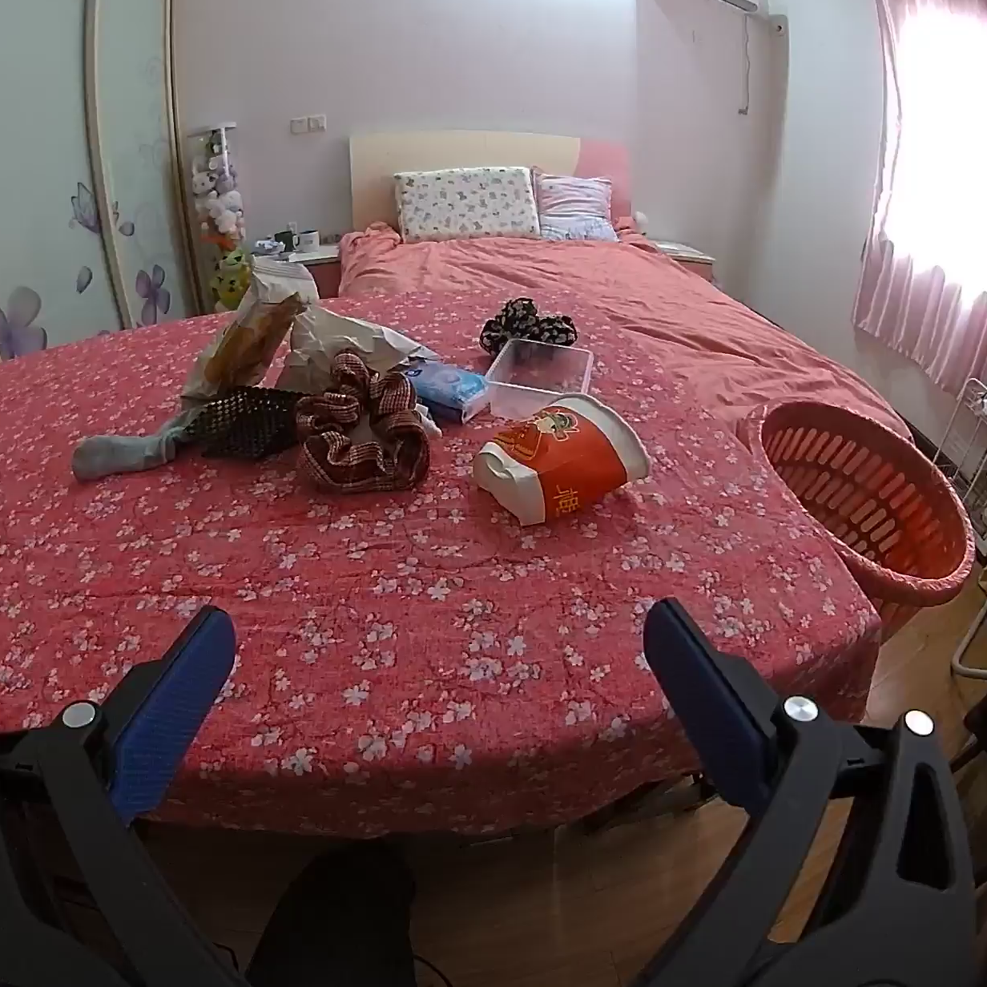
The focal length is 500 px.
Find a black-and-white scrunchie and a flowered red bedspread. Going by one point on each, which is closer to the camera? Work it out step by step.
Black-and-white scrunchie: at (516, 323), depth: about 41.6 cm
Flowered red bedspread: at (441, 663), depth: about 20.2 cm
Compare the depths: 20.2 < 41.6
Answer: flowered red bedspread
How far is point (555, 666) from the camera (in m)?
0.199
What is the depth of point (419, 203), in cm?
201.8
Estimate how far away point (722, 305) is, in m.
1.472
